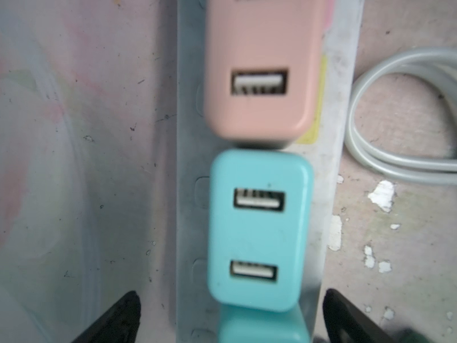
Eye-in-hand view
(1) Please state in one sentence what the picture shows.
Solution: The picture shows a pink and a teal USB charger on a pale strip, with a coiled white cable to the right and dark gripper tips at the lower edge.
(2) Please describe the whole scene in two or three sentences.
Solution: A pale strip runs up the middle of the view, carrying a teal charger with two visible USB ports and, beyond it, a pink charger. A white cable lies coiled to the right on a worn surface with white flecks, while a pale surface with faint pink marks is on the left. Two dark gripper tips reach in from the bottom on either side of the teal charger.
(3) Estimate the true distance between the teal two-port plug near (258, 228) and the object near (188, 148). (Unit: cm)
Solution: 6.0
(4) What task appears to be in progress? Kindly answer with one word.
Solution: Grasping
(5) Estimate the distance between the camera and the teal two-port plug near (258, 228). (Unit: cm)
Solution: 4.8
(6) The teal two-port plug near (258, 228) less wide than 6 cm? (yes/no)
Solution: yes
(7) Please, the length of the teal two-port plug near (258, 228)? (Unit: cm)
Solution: 4.0
